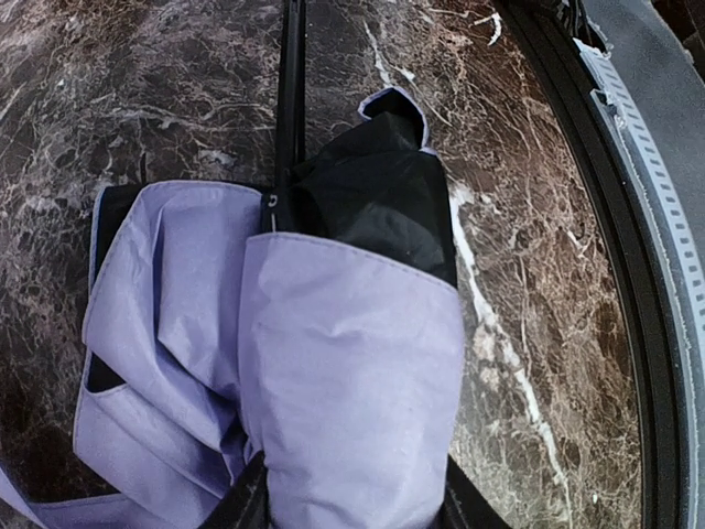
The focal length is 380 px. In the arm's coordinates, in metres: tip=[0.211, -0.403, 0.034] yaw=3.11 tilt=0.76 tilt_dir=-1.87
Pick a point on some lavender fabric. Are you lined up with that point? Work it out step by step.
Lavender fabric: at (342, 375)
Spot straight below the gripper: (352, 466)
Error right in the image ~ -0.010 m
Error up in the image ~ 0.025 m
Image right, in the arm's axes = (cos(yaw), sin(yaw)) = (cos(3.11), sin(3.11)) = (-1.000, 0.032)
Image up, in the arm's axes = (-sin(yaw), cos(yaw)) = (-0.032, -1.000)
Move = error right * image right + error up * image up = -0.010 * (-1.000, 0.032) + 0.025 * (-0.032, -1.000) = (0.009, -0.025) m
New position = tip + move = (0.211, -0.403) + (0.009, -0.025) = (0.220, -0.428) m
Length of the move = sqrt(0.009**2 + (-0.025)**2) = 0.027 m
Lined up (within 0.02 m)? 0.027 >= 0.02, so no
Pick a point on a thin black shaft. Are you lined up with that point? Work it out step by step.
Thin black shaft: at (290, 99)
Spot straight below the gripper: (352, 466)
Error right in the image ~ -0.018 m
Error up in the image ~ 0.140 m
Image right, in the arm's axes = (cos(yaw), sin(yaw)) = (cos(3.11), sin(3.11)) = (-1.000, 0.032)
Image up, in the arm's axes = (-sin(yaw), cos(yaw)) = (-0.032, -1.000)
Move = error right * image right + error up * image up = -0.018 * (-1.000, 0.032) + 0.140 * (-0.032, -1.000) = (0.014, -0.141) m
New position = tip + move = (0.211, -0.403) + (0.014, -0.141) = (0.225, -0.544) m
Length of the move = sqrt(0.014**2 + (-0.141)**2) = 0.142 m
Lined up (within 0.02 m)? 0.142 >= 0.02, so no
